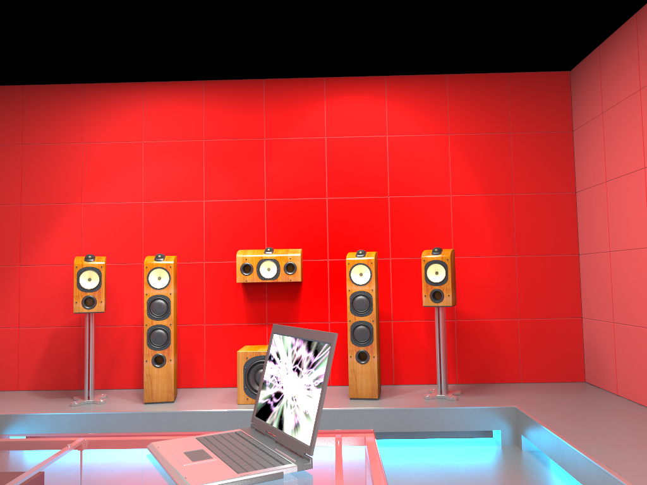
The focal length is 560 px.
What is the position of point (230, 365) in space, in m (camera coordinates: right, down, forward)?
(-0.74, 0.98, 4.46)

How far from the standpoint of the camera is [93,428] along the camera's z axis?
12.0ft

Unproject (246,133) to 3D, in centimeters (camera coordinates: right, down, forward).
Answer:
(-63, -89, 458)

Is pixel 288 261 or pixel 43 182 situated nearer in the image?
pixel 288 261

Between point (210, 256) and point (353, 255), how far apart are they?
4.04ft

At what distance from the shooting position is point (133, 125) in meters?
4.60

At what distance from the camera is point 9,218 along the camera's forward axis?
15.0 feet

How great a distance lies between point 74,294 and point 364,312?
2.05 meters

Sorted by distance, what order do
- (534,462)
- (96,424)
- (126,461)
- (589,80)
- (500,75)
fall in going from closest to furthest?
(126,461) < (534,462) < (96,424) < (589,80) < (500,75)

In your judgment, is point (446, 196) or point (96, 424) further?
point (446, 196)

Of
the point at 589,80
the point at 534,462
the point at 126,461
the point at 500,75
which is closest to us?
the point at 126,461

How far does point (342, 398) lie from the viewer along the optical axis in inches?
156

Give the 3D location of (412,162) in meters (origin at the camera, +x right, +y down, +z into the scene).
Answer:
(0.72, -0.65, 4.54)

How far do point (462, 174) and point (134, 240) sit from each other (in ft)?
8.86

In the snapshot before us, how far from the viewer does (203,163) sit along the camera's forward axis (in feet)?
15.0

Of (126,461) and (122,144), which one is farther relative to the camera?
(122,144)

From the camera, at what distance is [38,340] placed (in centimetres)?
450

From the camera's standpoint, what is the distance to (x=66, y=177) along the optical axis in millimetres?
4584

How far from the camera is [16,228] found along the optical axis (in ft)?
15.0

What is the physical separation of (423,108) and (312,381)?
369 cm

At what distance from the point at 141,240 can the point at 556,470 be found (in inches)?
133

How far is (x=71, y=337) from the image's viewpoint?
14.8 feet

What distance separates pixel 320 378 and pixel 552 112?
403 cm
